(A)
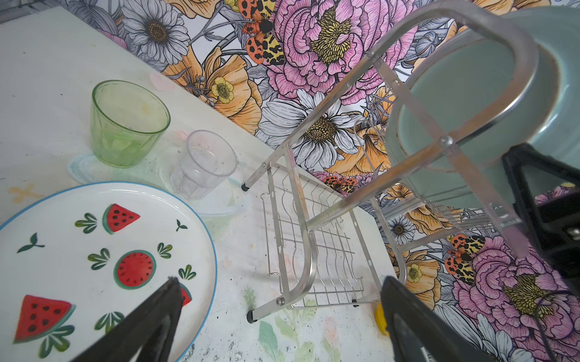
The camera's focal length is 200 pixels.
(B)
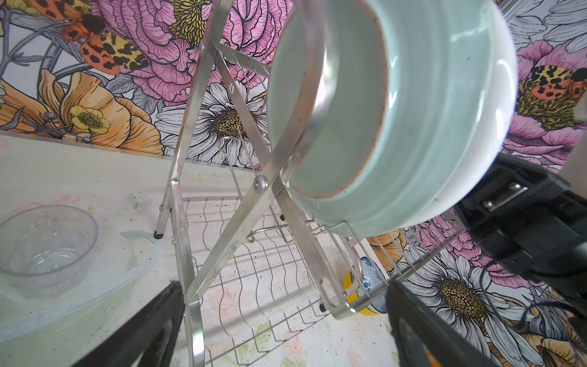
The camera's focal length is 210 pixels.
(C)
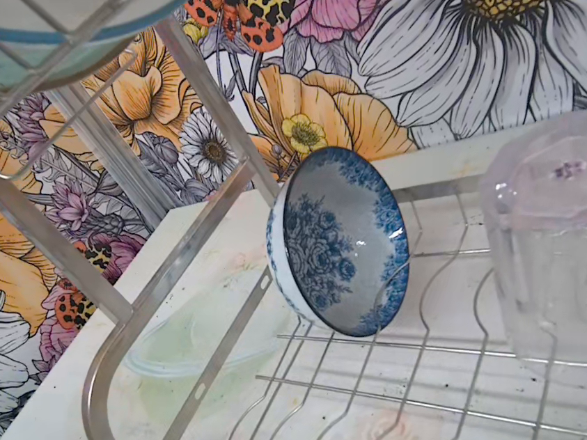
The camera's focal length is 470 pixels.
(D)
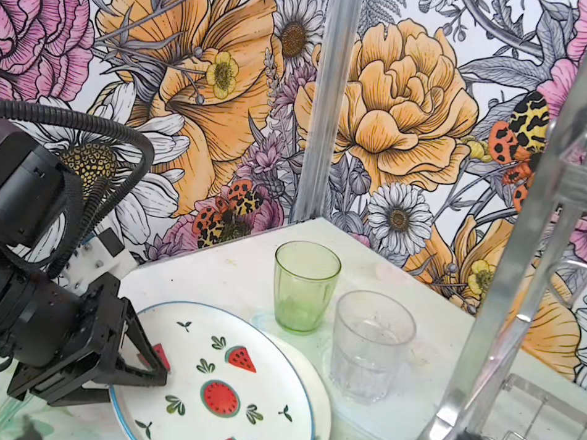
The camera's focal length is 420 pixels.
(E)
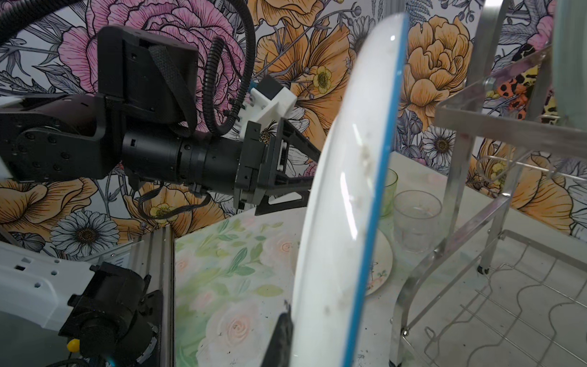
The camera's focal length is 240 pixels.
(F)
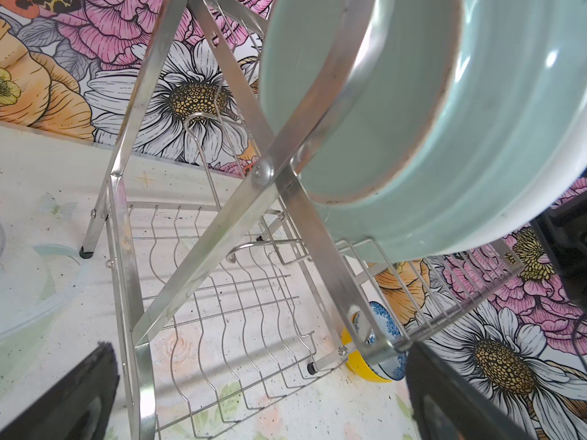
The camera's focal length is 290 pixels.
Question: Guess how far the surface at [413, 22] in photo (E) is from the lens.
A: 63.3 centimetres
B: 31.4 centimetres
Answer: A

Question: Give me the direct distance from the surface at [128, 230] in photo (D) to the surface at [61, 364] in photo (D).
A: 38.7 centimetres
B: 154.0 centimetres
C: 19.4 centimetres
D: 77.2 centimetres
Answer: A

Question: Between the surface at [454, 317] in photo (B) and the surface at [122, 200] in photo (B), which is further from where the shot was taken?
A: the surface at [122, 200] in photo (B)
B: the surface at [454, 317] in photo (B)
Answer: B

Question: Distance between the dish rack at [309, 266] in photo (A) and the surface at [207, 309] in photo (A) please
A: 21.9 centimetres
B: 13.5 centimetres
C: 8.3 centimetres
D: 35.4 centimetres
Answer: B

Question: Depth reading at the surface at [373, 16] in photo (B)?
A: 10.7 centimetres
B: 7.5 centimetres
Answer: A

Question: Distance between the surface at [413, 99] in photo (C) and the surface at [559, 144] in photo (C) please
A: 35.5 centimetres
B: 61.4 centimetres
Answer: A

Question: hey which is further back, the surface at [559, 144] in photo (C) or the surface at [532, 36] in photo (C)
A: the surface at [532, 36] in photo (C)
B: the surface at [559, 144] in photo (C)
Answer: A

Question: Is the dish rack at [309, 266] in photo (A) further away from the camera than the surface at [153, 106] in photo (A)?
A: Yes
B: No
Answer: B

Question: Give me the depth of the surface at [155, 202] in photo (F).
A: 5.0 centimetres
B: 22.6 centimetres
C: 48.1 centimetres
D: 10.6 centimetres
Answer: C

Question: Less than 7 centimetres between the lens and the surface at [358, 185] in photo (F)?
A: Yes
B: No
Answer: B

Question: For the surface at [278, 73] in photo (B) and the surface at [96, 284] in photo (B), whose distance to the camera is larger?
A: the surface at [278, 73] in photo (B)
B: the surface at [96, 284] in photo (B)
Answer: B

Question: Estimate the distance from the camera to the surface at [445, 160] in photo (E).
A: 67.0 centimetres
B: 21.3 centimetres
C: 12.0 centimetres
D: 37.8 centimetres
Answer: A

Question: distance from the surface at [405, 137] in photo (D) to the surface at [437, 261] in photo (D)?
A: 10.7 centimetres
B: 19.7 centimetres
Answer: B

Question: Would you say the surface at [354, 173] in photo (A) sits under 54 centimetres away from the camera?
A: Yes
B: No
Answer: B

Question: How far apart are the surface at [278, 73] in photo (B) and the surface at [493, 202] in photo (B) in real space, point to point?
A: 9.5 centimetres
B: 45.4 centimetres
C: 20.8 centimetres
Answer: C

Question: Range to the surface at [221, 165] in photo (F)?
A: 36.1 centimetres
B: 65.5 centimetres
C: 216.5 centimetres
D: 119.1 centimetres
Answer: B

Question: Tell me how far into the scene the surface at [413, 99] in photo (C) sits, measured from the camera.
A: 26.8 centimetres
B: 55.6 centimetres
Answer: B

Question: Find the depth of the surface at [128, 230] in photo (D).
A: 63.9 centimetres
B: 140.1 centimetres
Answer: A

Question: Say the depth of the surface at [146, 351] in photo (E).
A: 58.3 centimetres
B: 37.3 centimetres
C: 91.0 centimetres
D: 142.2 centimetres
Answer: B

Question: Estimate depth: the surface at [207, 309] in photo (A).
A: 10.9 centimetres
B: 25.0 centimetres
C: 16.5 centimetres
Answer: B

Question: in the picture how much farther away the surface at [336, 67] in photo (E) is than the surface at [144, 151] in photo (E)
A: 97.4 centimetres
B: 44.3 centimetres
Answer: B

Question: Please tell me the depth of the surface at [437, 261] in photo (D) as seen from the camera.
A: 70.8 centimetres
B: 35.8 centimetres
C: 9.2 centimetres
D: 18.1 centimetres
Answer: A

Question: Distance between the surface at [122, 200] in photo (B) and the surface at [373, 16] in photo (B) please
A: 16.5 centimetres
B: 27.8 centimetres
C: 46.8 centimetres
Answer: C

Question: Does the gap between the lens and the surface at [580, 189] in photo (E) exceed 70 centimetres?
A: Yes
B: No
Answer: B

